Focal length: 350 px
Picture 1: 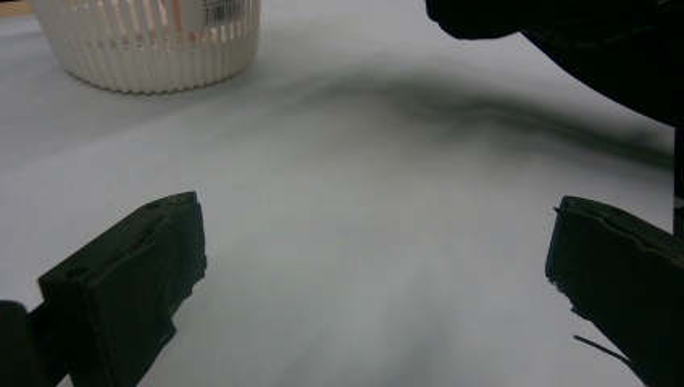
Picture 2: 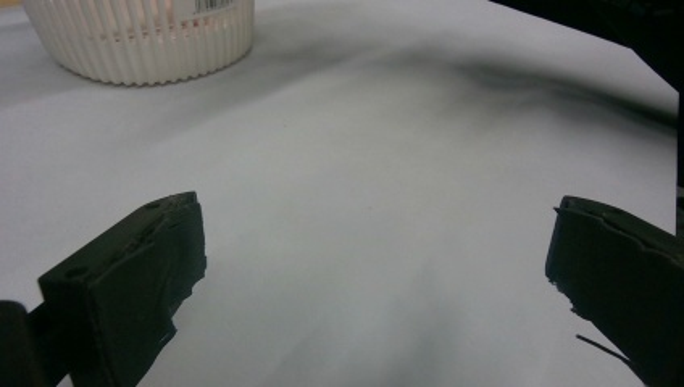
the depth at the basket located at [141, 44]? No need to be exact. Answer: 216 mm.
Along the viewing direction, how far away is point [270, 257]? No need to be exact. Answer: 156 mm.
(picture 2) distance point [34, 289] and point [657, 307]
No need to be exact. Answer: 183 mm.
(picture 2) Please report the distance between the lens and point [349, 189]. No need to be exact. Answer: 193 mm.
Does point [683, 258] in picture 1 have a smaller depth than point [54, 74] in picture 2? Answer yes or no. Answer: Yes.
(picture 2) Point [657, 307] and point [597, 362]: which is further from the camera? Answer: Point [597, 362].
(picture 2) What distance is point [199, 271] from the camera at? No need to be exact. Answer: 90 mm.
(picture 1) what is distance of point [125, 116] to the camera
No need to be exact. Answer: 219 mm.
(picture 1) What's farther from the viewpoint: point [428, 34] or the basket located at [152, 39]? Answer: Point [428, 34].
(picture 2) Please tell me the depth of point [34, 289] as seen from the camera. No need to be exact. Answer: 128 mm.
